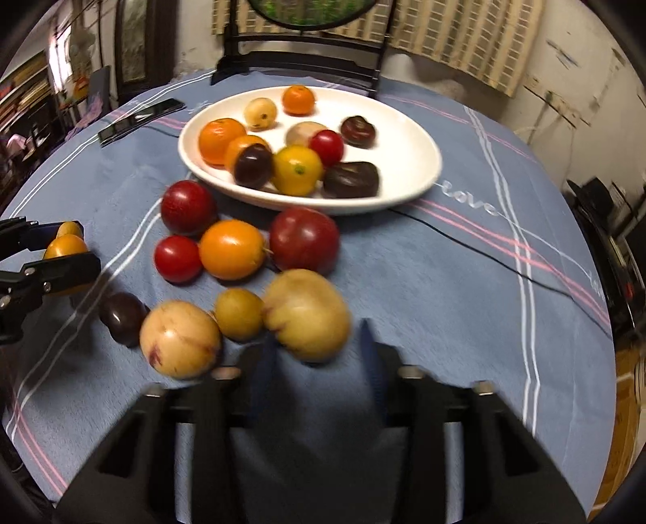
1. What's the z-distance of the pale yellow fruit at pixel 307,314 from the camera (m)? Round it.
0.10 metres.
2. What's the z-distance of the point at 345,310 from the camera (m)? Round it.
0.11 metres.
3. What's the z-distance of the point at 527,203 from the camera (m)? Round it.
0.23 metres.
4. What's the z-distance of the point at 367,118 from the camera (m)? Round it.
0.27 metres.
